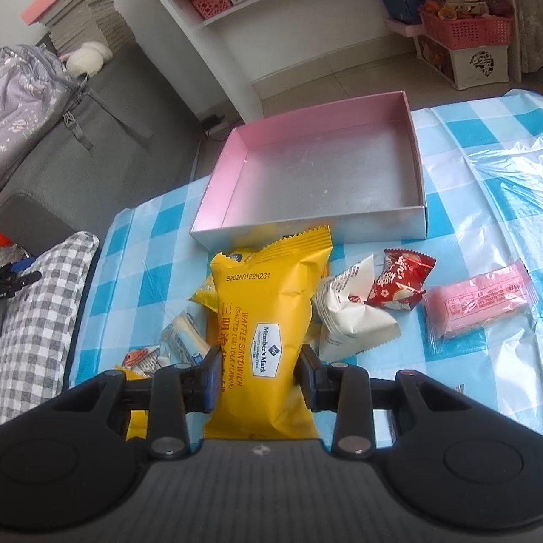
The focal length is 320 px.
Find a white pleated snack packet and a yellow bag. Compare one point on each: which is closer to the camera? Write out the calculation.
White pleated snack packet: at (353, 327), depth ≈ 21.3 cm
Yellow bag: at (263, 294), depth ≈ 13.3 cm
Depths: 13.3 < 21.3
Answer: yellow bag
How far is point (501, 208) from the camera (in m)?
0.236
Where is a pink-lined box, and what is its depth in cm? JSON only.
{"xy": [342, 166], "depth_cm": 35.2}
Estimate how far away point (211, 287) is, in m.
0.309
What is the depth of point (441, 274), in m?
0.242
